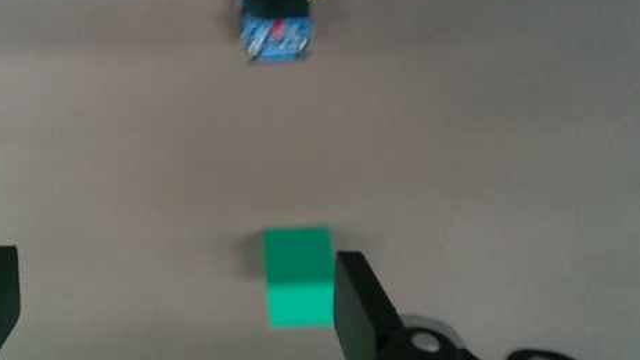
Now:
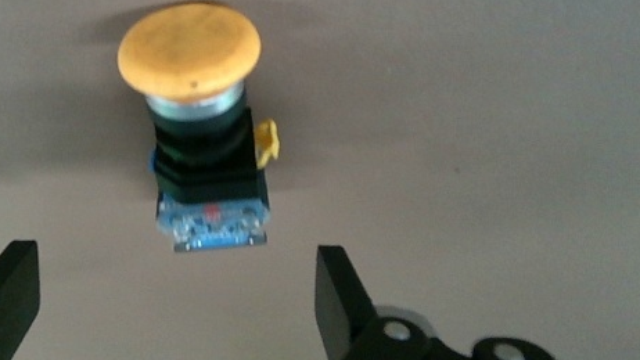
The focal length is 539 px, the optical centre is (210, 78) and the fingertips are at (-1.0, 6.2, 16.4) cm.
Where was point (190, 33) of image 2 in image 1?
out of view
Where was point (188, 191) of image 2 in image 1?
[265, 7]
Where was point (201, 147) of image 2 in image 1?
out of view
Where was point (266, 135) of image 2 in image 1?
out of view
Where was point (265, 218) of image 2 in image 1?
[311, 36]
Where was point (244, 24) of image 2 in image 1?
out of view
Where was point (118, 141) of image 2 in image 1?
out of view
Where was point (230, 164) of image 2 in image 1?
out of view
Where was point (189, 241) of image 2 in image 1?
[261, 48]
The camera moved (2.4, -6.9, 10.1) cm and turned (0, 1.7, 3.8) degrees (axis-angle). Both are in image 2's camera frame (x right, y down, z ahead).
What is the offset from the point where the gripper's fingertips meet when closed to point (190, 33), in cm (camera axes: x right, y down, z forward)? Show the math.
In image 1: out of view, so can't triangulate
Depth by eye: about 14.7 cm
Right of the camera = (x - centre x) * depth / focal length = (190 - 210) * 14.7 / 539 = -0.5 cm
Down from the camera = (y - centre y) * depth / focal length = (33 - 78) * 14.7 / 539 = -1.2 cm
Offset = (right, down, depth) - fingertips = (-0.5, -1.2, 14.7) - (-1.0, 6.2, 16.4) = (0.5, -7.4, -1.7) cm
Would the fingertips close on that exact spot? no
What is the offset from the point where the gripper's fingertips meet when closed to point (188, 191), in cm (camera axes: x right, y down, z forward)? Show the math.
In image 1: (265, 7)
Lens distortion: small
With the camera's turn undone = (265, 7) rotated by (0, -1.7, -3.8) degrees = (244, 4)
Shift in y = 4 - 191 = -187 px
Pixels from centre = 4 - 78 = -74 px
Depth = (focal length * move down - pixels from centre * move ahead) / shift = (539 * (-6.9) - (-74) * 10.1) / (-187) = (-3719.1 - (-747.4)) / (-187) = -2971.7 / (-187) = 15.9 cm
Right of the camera = (x - centre x) * depth / focal length = (188 - 210) * 15.9 / 539 = -0.6 cm
Down from the camera = (y - centre y) * depth / focal length = (191 - 78) * 15.9 / 539 = 3.3 cm
Offset = (right, down, depth) - fingertips = (-0.6, 3.3, 15.9) - (-1.0, 6.2, 16.4) = (0.4, -2.9, -0.5) cm
Would the fingertips close on that exact spot? no
